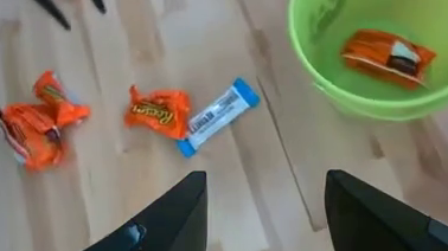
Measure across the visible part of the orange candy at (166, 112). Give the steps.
True size ≈ 6.8 cm
Edge pixels: (128, 109), (189, 115)
Size in pixels = √((189 − 128)² + (115 − 109)²) = 61 px
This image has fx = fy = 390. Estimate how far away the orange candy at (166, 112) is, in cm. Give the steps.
Distance = focal length × true size ÷ size in pixels = 390 × 6.8 ÷ 61 = 43.5 cm
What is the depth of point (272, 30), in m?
0.420
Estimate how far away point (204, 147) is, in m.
0.404
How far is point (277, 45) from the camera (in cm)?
41.4
